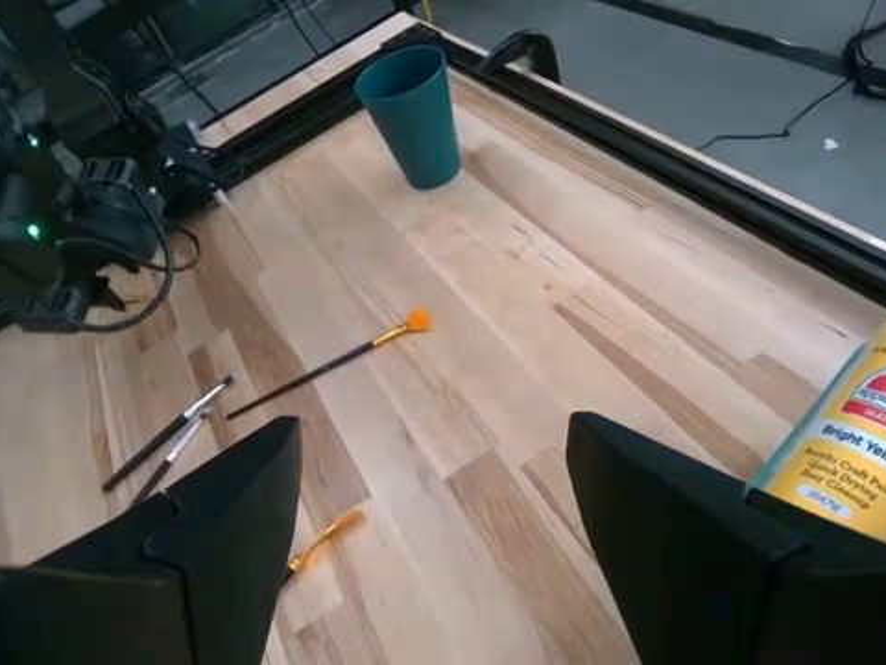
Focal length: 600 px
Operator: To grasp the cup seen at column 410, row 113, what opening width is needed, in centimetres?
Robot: approximately 6.8 cm
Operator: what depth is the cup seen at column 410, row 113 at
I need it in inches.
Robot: approximately 19.8 in
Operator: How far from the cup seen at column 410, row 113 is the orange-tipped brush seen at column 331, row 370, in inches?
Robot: approximately 8.9 in
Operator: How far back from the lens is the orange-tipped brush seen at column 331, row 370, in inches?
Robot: approximately 18.5 in
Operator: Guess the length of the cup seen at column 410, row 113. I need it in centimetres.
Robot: approximately 12.0 cm
